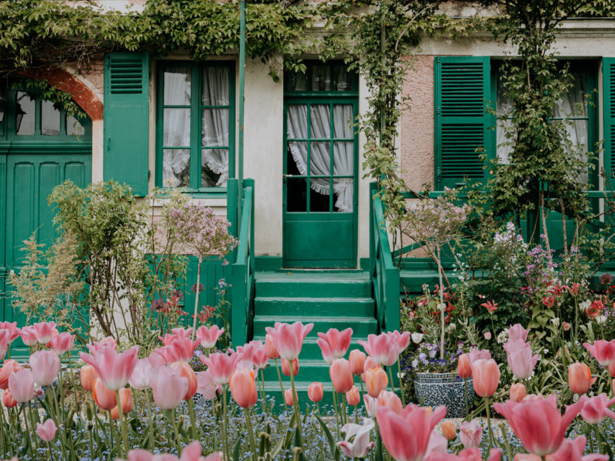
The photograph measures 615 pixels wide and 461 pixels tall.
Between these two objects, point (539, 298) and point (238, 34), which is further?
point (238, 34)

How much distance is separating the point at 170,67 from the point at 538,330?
4.89 m

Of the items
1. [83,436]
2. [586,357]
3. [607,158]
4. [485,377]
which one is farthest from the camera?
[607,158]

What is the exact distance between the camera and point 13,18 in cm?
715

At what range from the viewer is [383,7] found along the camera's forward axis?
20.1 ft

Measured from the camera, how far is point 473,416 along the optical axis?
1.95 metres

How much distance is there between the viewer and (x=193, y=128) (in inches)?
296

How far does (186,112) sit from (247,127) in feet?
2.63

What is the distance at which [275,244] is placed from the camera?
7.28 m

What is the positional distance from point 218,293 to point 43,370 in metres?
4.61

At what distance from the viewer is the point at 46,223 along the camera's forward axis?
7.46m

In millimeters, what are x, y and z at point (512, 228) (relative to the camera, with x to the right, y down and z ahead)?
(1771, -17, 5651)

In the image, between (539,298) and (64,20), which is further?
(64,20)

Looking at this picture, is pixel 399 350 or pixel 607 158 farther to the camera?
pixel 607 158

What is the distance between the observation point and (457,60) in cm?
721

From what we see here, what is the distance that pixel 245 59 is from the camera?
737 centimetres

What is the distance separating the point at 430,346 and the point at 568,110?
156 inches

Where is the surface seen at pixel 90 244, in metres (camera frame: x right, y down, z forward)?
(-1.96, 0.13, 6.00)

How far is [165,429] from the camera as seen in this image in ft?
7.42

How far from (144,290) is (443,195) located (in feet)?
9.43

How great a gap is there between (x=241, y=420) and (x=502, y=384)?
308 centimetres

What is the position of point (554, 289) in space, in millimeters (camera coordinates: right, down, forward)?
(2000, 480, 5302)

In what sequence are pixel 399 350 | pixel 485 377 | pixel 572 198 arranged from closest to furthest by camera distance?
pixel 485 377
pixel 399 350
pixel 572 198
